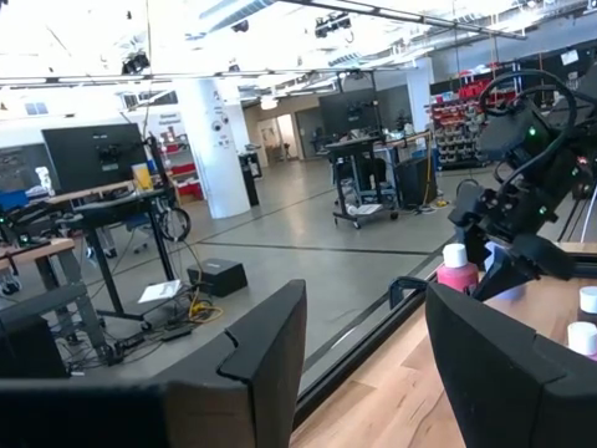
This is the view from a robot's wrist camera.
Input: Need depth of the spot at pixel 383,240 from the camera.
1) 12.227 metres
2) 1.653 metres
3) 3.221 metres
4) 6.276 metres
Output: 3)
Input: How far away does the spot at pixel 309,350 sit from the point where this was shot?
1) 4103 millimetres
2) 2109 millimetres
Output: 2)
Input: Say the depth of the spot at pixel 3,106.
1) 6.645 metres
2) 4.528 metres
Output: 2)
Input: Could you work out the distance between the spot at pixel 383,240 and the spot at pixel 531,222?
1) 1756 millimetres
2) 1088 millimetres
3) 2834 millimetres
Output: 3)
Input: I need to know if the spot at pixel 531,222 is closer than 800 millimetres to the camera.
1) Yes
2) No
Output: 1)
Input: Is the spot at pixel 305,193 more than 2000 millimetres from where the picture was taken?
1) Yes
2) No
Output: 1)
